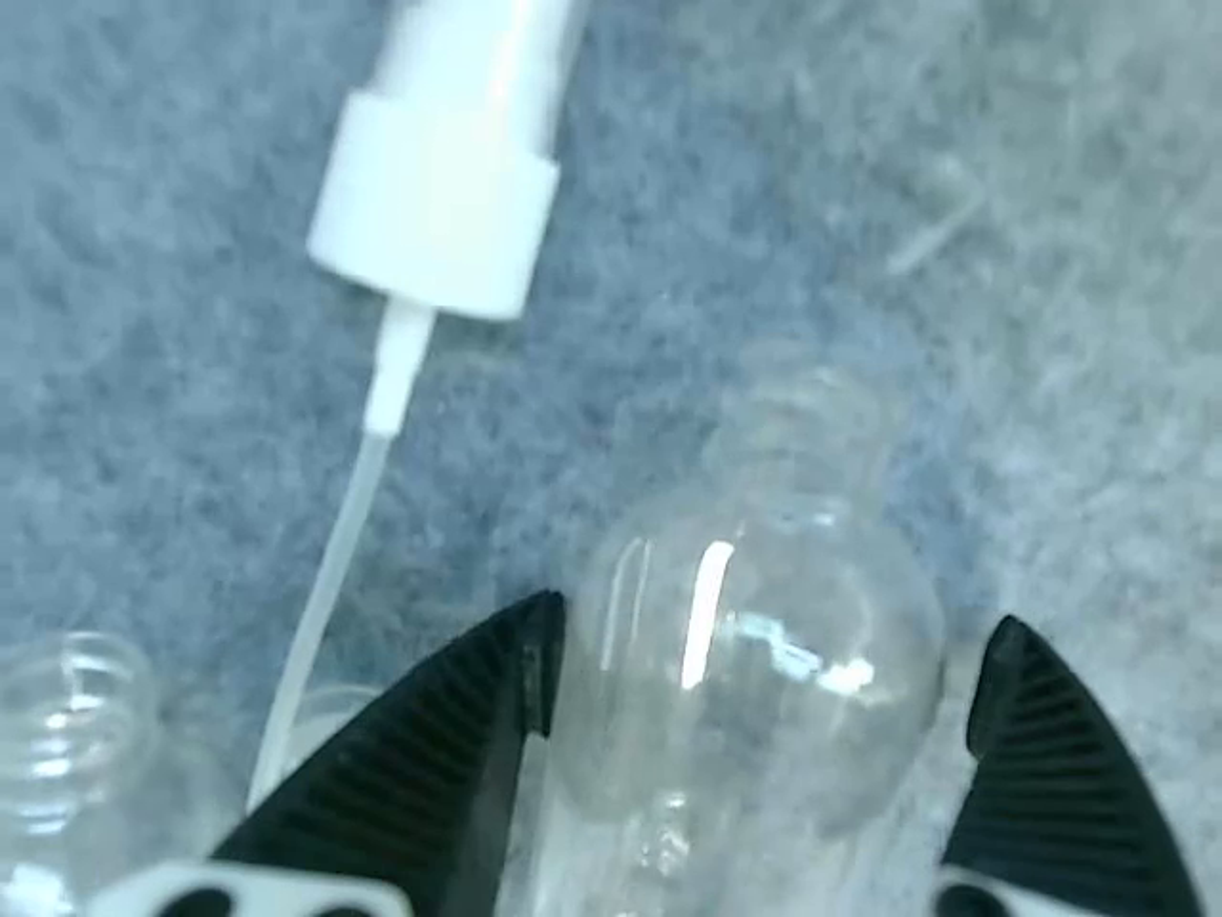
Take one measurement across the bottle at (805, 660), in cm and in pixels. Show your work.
Actual span ~ 5.3 cm
Endpoints: (570, 627), (940, 680)
Apparent span = sqrt((940 - 570)**2 + (680 - 627)**2) = 374 px
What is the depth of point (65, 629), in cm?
12.3
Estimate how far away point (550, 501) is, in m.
0.114
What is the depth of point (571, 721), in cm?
11.4
